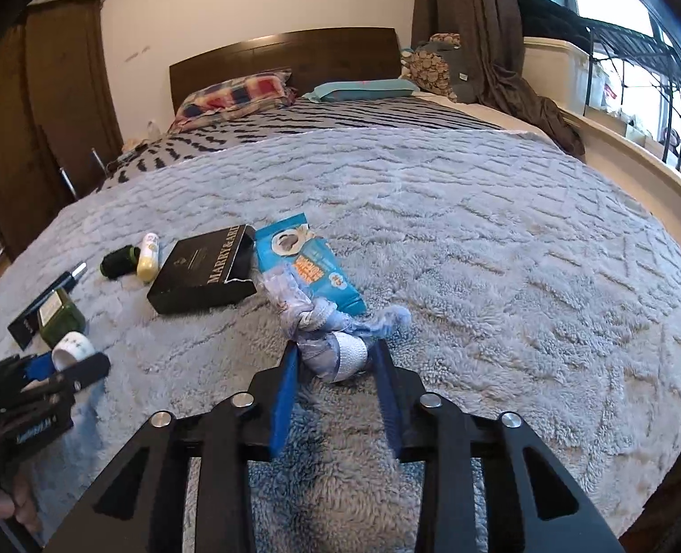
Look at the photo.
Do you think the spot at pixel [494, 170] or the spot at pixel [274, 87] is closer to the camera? Looking at the spot at pixel [494, 170] and the spot at pixel [274, 87], what sits nearer the lens is the spot at pixel [494, 170].
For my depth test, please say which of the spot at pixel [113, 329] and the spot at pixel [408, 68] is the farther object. As for the spot at pixel [113, 329] and the spot at pixel [408, 68], the farther away is the spot at pixel [408, 68].
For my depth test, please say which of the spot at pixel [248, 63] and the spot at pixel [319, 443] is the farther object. Depth comparison of the spot at pixel [248, 63] and the spot at pixel [319, 443]: the farther is the spot at pixel [248, 63].
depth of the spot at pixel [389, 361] The spot at pixel [389, 361] appears at a camera distance of 0.096 metres.
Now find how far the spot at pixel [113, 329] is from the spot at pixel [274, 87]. Taking depth into account, the spot at pixel [274, 87] and the spot at pixel [113, 329] are 1.324 metres apart.
